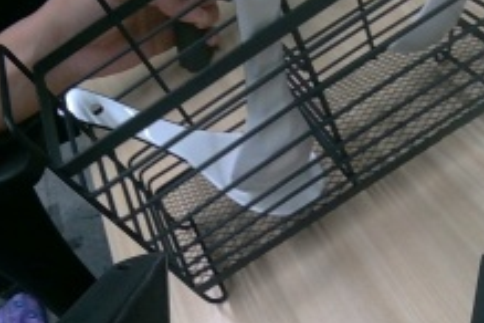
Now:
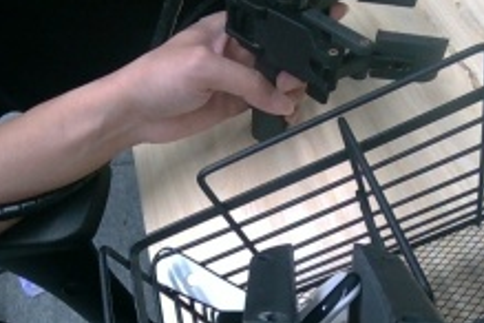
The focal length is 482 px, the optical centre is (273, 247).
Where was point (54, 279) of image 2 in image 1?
[18, 261]
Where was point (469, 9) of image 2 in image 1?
out of view
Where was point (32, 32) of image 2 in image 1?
out of view
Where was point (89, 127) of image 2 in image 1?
[21, 59]
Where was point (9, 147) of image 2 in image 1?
out of view
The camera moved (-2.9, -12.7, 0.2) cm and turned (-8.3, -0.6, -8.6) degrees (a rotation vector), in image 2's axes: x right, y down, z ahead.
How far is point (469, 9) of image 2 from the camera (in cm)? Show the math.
In image 1: out of view, so can't triangulate
Estimated depth ≈ 36.1 cm
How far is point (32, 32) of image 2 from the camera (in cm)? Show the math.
In image 1: out of view, so can't triangulate
Estimated depth ≈ 111.5 cm
